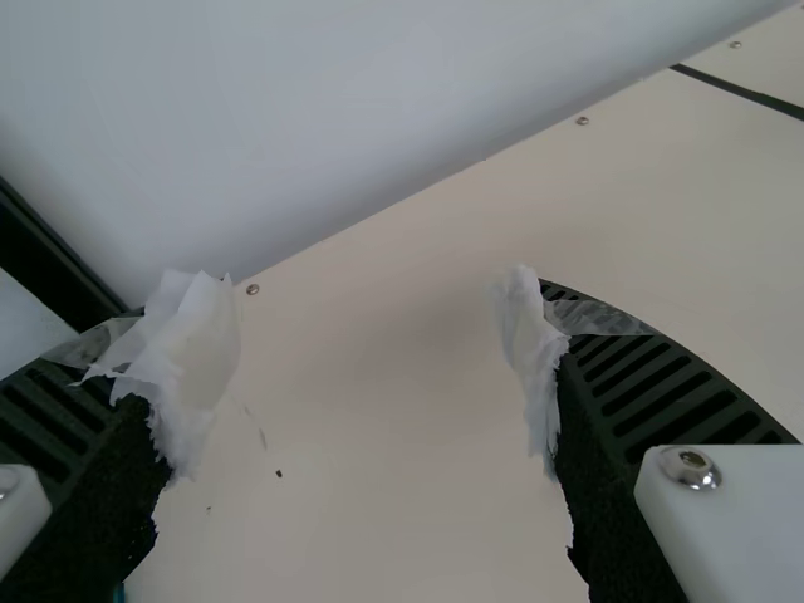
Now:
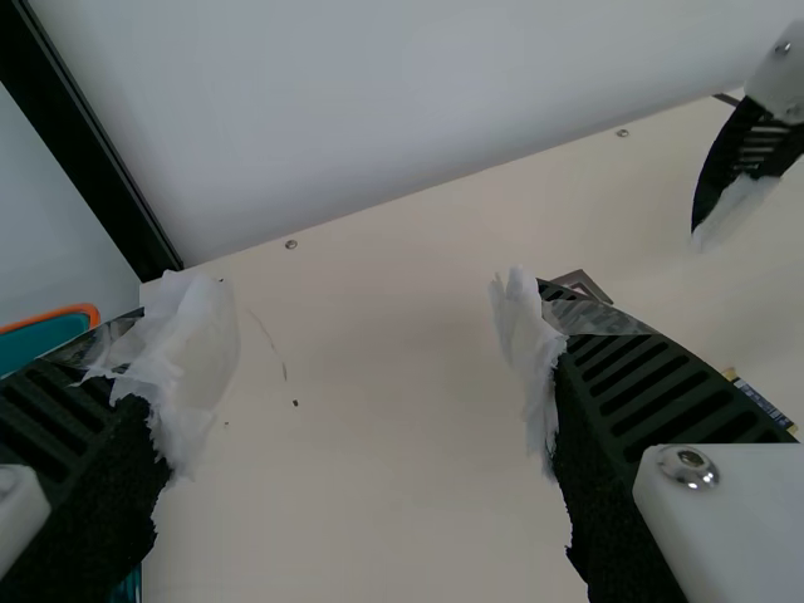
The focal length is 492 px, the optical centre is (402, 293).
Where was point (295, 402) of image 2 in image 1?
[272, 468]
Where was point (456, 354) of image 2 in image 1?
[436, 393]
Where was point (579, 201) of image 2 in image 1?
[546, 202]
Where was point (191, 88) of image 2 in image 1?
[111, 135]
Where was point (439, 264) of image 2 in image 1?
[406, 290]
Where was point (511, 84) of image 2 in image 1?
[461, 82]
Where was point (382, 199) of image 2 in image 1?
[340, 218]
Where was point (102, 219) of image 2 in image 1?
[34, 289]
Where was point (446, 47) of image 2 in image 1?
[386, 53]
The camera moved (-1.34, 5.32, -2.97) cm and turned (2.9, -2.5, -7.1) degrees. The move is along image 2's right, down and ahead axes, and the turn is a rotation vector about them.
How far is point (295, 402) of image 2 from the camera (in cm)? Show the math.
In image 1: (272, 468)
Lens distortion: small
With the camera's turn undone = (272, 468) rotated by (-2.9, 2.5, 7.1) degrees = (270, 478)
Parallax in y = 478 − 402 = 76 px
Pixels from centre = 478 − 293 = 185 px
Depth = (focal length × move down − pixels from centre × move ahead) ÷ parallax = (492 × 5.32 − 185 × (-2.97)) ÷ 76 = (2617.44 − (-549.45)) ÷ 76 = 3166.89 ÷ 76 = 41.7 cm
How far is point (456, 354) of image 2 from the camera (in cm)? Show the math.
In image 1: (436, 393)
Lens distortion: small
With the camera's turn undone = (436, 393) rotated by (-2.9, 2.5, 7.1) degrees = (444, 424)
Parallax in y = 424 − 354 = 70 px
Pixels from centre = 424 − 293 = 131 px
Depth = (focal length × move down − pixels from centre × move ahead) ÷ parallax = (492 × 5.32 − 131 × (-2.97)) ÷ 70 = (2617.44 − (-389.07)) ÷ 70 = 3006.51 ÷ 70 = 43.0 cm
